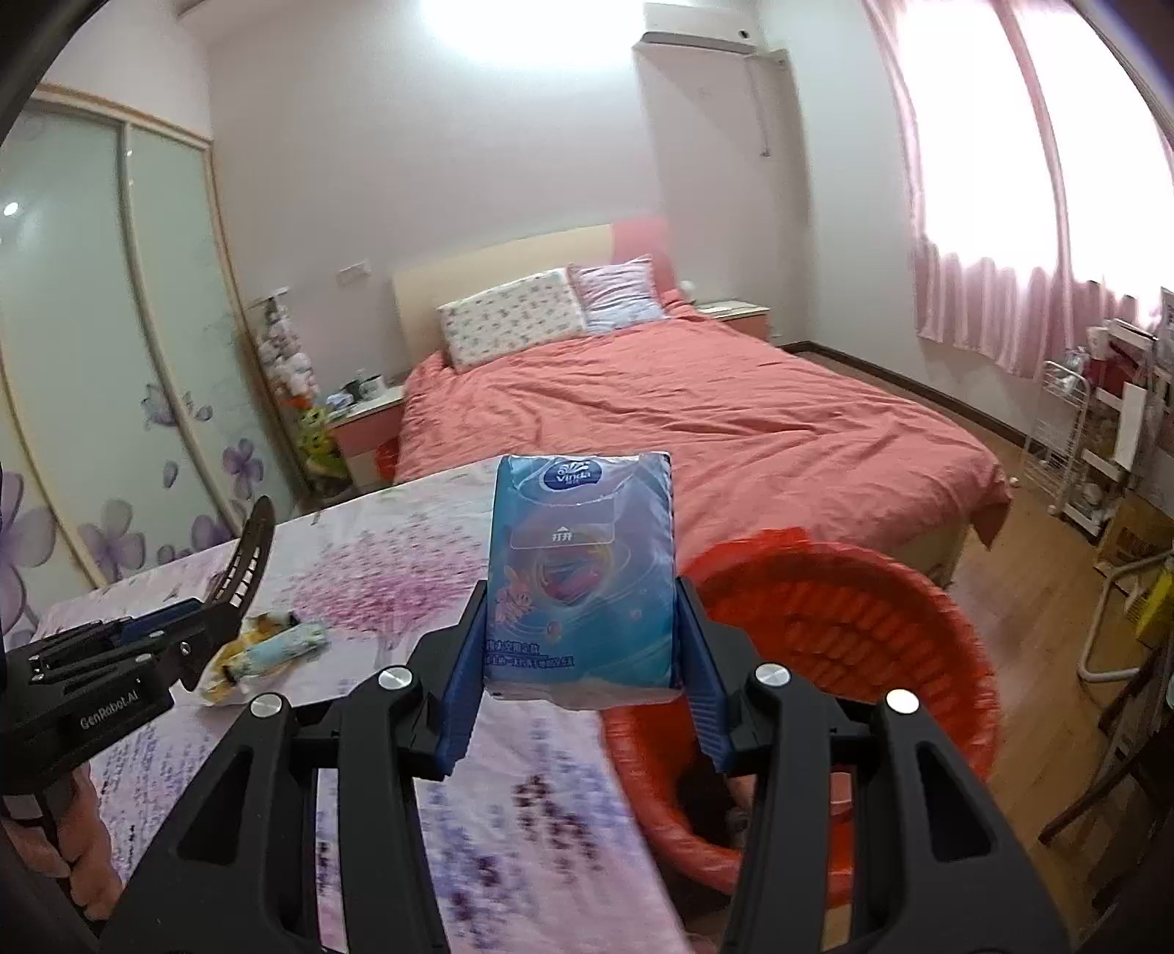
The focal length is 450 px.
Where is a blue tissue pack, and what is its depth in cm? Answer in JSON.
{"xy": [580, 544], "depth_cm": 11.1}
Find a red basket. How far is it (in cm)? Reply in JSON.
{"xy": [841, 614], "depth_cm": 34.9}
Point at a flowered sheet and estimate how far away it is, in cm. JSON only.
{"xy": [540, 859], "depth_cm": 17.1}
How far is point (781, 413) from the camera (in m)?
1.125
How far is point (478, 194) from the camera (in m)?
1.990
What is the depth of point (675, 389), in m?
1.411
